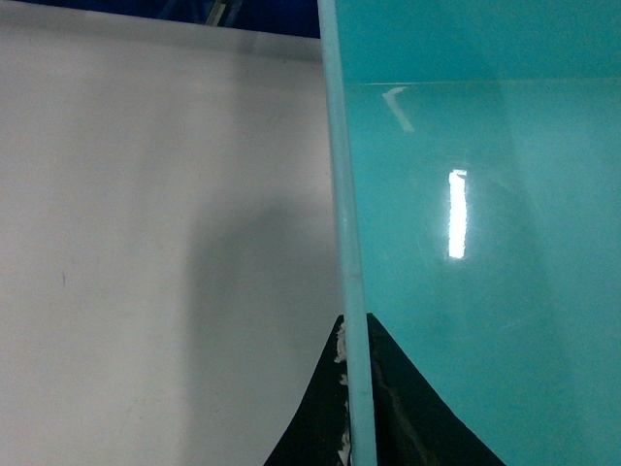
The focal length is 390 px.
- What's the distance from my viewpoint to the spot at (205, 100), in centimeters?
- About 32.7 cm
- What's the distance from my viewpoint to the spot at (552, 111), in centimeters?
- About 19.9 cm
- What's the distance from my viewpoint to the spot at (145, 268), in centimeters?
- About 25.7 cm
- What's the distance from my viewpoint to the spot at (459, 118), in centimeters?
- About 19.3 cm
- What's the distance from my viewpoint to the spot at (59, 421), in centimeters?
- About 21.7 cm
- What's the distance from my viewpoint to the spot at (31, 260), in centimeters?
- About 25.1 cm
